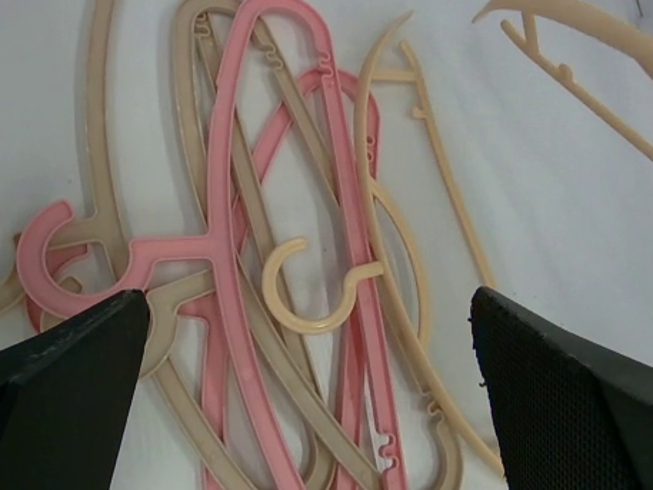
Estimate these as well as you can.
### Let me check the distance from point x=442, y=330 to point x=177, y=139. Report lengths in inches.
9.7 inches

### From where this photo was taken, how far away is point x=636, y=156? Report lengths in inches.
22.2 inches

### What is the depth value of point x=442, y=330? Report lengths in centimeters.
43.7 centimeters

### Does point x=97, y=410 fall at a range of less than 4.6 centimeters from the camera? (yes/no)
No

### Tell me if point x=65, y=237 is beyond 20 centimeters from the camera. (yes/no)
Yes

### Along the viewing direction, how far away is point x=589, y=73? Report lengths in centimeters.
57.1 centimeters

